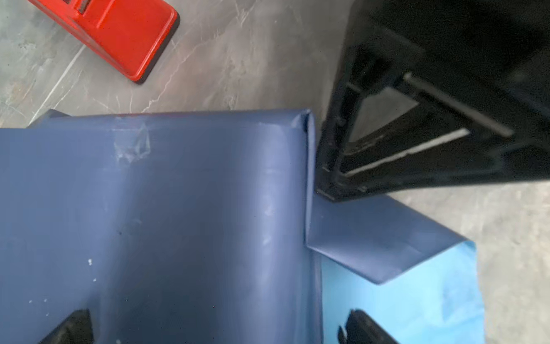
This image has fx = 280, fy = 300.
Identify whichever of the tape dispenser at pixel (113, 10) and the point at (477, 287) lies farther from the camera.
The tape dispenser at pixel (113, 10).
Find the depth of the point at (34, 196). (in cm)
About 11.7 cm.
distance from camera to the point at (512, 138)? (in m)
About 0.075 m.
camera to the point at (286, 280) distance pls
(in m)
About 0.087 m.
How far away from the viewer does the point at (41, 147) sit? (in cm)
About 12.1 cm.
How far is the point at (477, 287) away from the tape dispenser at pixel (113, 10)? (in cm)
About 24.3 cm.
